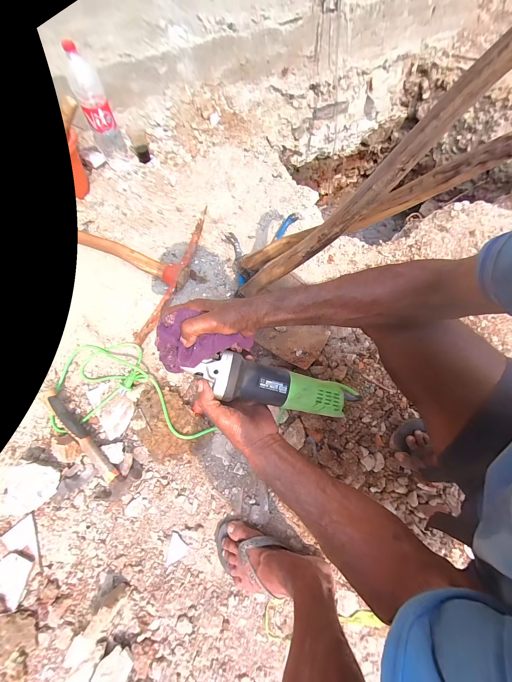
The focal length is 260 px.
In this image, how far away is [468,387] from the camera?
1.252 feet

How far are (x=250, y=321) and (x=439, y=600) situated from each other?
1.027 feet

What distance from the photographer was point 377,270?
13.56 inches

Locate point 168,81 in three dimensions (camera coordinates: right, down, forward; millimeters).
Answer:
(-309, -915, 908)

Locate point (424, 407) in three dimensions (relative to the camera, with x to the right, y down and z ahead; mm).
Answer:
(270, 107, 413)

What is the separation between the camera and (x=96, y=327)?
746 millimetres

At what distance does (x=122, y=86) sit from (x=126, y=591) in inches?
57.26

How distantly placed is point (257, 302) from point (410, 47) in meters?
2.469

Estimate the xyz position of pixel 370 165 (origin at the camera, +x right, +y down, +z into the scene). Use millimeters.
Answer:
(889, -1366, 2008)

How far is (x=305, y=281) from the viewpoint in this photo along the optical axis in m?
0.807

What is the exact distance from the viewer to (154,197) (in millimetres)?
871

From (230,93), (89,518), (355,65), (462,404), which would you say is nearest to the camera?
(462,404)

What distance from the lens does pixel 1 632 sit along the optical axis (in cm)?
54.2

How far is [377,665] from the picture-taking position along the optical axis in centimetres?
49.1

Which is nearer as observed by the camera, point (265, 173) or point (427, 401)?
point (427, 401)

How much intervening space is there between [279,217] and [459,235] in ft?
1.976

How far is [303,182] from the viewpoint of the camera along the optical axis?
1.755 m

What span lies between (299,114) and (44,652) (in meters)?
2.021

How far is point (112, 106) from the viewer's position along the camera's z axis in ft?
2.948

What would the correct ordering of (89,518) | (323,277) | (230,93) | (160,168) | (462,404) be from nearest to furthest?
(462,404)
(89,518)
(323,277)
(160,168)
(230,93)

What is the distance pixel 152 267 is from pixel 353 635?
3.146 ft

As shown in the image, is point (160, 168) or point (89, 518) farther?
point (160, 168)

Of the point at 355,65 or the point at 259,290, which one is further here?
the point at 355,65
